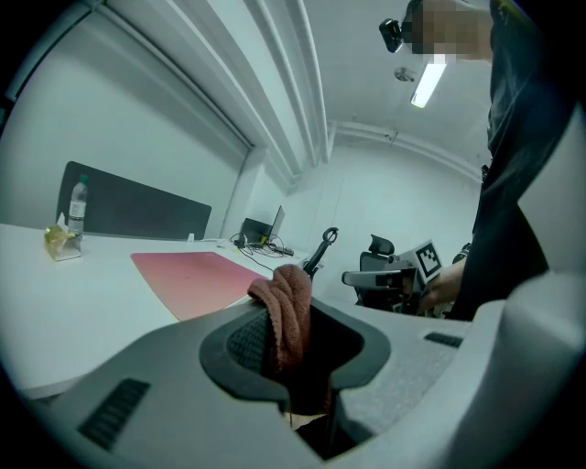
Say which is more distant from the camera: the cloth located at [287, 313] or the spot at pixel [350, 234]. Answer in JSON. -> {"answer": "spot at pixel [350, 234]"}
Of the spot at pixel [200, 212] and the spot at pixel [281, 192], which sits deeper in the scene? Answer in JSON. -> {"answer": "spot at pixel [281, 192]"}
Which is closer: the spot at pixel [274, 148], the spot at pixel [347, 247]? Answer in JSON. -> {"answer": "spot at pixel [274, 148]"}
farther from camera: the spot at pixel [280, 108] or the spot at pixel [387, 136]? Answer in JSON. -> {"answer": "spot at pixel [387, 136]"}
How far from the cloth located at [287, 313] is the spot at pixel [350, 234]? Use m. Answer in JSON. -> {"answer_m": 2.15}
